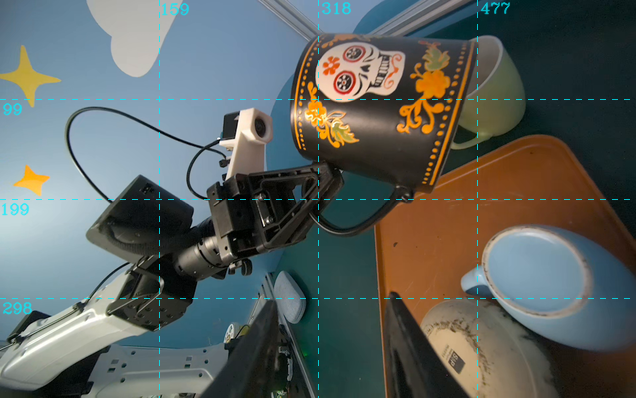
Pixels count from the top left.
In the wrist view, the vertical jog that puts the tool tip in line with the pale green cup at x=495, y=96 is 5.4 centimeters up.
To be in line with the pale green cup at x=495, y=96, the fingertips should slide 19.8 centimeters right.
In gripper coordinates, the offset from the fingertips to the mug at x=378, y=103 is 3.8 centimeters right, 6.5 centimeters up and 8.3 centimeters forward.
